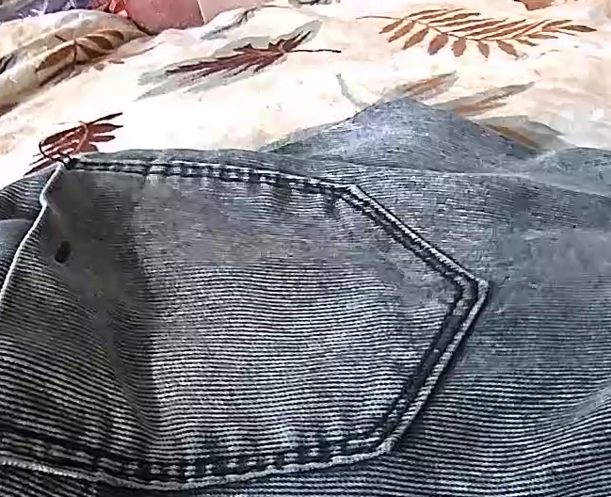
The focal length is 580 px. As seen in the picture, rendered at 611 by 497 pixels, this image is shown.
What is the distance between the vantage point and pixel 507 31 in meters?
0.392

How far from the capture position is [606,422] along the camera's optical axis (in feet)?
0.358

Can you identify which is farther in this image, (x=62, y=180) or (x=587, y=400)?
(x=62, y=180)

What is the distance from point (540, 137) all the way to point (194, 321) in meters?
0.195

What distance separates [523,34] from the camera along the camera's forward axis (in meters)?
0.378

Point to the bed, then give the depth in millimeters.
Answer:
[506,59], 343 millimeters

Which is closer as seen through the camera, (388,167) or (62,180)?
(62,180)

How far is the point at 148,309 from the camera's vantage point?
13.8 centimetres

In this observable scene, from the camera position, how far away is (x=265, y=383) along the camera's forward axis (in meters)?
0.123

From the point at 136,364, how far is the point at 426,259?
82 mm

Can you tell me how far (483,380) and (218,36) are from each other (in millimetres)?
466

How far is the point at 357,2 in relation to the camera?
20.95 inches

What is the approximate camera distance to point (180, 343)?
0.430ft

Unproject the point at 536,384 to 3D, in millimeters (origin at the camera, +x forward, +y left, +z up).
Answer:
(122, -53, -29)

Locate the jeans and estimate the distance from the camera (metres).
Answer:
[411,389], 0.122 metres

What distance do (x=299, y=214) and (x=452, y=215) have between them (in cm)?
4.7

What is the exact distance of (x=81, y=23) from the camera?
0.603 metres

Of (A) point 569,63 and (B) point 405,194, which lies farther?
(A) point 569,63

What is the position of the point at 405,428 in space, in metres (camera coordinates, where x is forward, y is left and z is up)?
(0.115, -0.021, -0.037)
